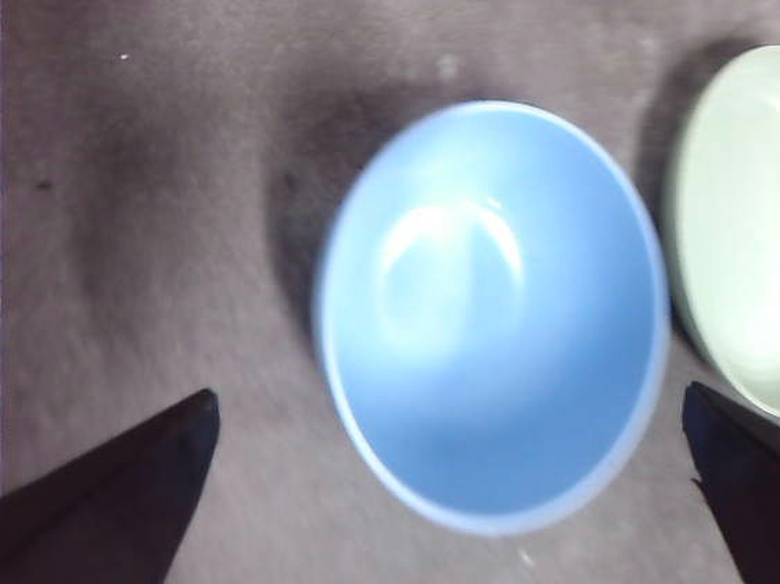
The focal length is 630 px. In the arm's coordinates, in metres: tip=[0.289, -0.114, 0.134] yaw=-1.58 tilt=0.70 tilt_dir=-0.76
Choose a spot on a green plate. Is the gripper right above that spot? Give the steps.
Green plate: at (773, 220)
Spot straight below the gripper: (346, 384)
Gap right in the picture ≈ 0.274 m
Gap up in the picture ≈ 0.078 m
Picture right, in the arm's axes = (cos(yaw), sin(yaw)) = (cos(-1.58), sin(-1.58)) = (-0.009, -1.000)
Picture up, in the arm's axes = (-sin(yaw), cos(yaw)) = (1.000, -0.009)
Move = gap right · picture right + gap up · picture up = 0.274 · (-0.009, -1.000) + 0.078 · (1.000, -0.009) = (0.076, -0.275) m
Goal = tip + move = (0.289, -0.114) + (0.076, -0.275) = (0.365, -0.389) m
Length of the move = √(0.076² + (-0.275)²) = 0.285 m
Lined up (within 0.02 m)? 0.285 ≥ 0.02, so no
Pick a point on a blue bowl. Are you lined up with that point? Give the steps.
Blue bowl: at (491, 300)
Spot straight below the gripper: (346, 384)
Gap right in the picture ≈ 0.077 m
Gap up in the picture ≈ 0.027 m
Picture right, in the arm's axes = (cos(yaw), sin(yaw)) = (cos(-1.58), sin(-1.58)) = (-0.009, -1.000)
Picture up, in the arm's axes = (-sin(yaw), cos(yaw)) = (1.000, -0.009)
Move = gap right · picture right + gap up · picture up = 0.077 · (-0.009, -1.000) + 0.027 · (1.000, -0.009) = (0.026, -0.077) m
Goal = tip + move = (0.289, -0.114) + (0.026, -0.077) = (0.315, -0.191) m
Length of the move = √(0.026² + (-0.077)²) = 0.081 m
Lined up (within 0.02 m)? 0.081 ≥ 0.02, so no
